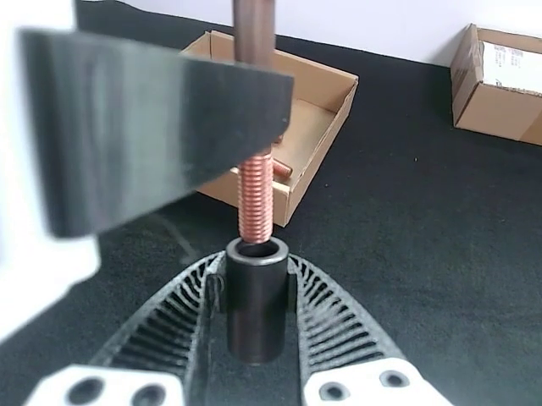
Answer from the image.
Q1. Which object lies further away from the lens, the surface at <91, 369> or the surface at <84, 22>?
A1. The surface at <84, 22>

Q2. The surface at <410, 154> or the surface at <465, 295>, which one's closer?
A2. The surface at <465, 295>

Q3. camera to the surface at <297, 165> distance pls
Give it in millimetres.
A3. About 331 millimetres

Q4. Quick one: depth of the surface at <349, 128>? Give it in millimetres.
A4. About 374 millimetres

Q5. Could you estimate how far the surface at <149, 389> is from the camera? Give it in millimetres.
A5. About 74 millimetres

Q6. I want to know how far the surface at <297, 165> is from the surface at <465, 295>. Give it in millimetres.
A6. About 159 millimetres

